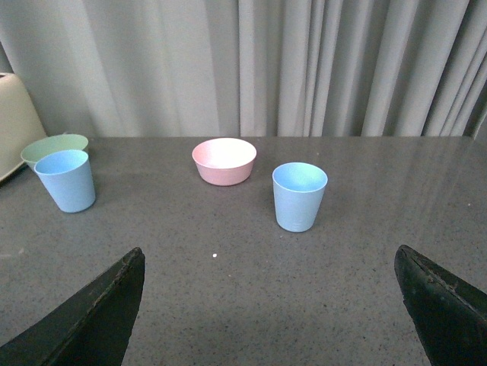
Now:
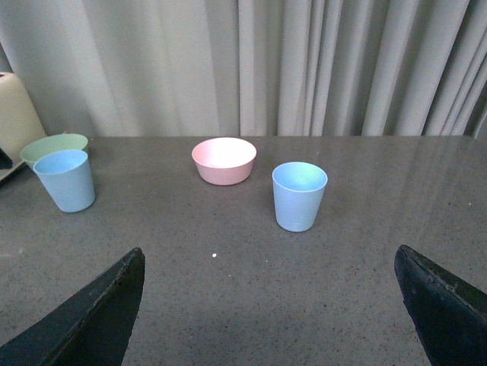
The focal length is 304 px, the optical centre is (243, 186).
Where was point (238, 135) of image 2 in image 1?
[238, 135]
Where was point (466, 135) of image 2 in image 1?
[465, 135]
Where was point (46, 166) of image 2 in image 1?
[47, 167]
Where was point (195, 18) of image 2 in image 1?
[196, 19]
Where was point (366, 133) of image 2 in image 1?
[366, 133]
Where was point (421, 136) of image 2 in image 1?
[420, 136]
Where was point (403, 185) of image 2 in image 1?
[403, 185]
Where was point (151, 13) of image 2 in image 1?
[152, 14]
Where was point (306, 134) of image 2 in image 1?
[306, 135]
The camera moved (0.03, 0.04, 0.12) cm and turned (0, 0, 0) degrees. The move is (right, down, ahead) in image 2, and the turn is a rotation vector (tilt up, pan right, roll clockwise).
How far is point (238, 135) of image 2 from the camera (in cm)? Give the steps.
In image 1: (238, 135)
Lens distortion: small
Without the rotation = (238, 135) rotated by (0, 0, 0) degrees = (238, 135)
Shift in x = 238 - 238 = 0 px, too small to triangulate
Estimated depth: about 76.7 cm
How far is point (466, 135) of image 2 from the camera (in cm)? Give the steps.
In image 1: (465, 135)
Lens distortion: small
Without the rotation = (465, 135) rotated by (0, 0, 0) degrees = (465, 135)
Shift in x = 465 - 466 = -1 px, too small to triangulate
Estimated depth: about 76.9 cm
